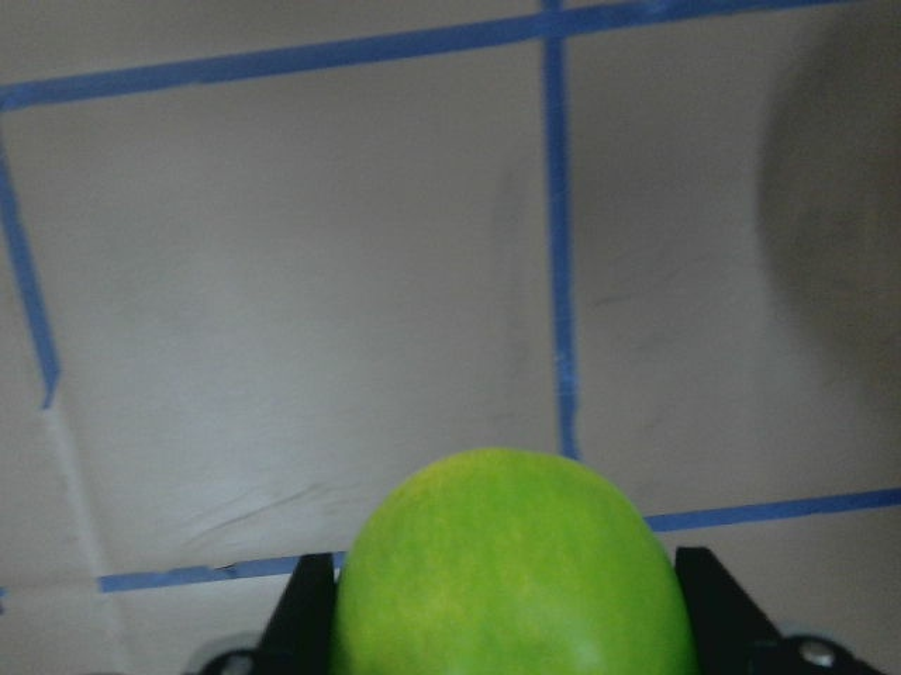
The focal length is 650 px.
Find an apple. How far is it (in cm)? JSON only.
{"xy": [504, 563], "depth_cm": 11.9}
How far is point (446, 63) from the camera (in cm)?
27.3
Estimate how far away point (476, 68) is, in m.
0.273
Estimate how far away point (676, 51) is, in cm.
27.2
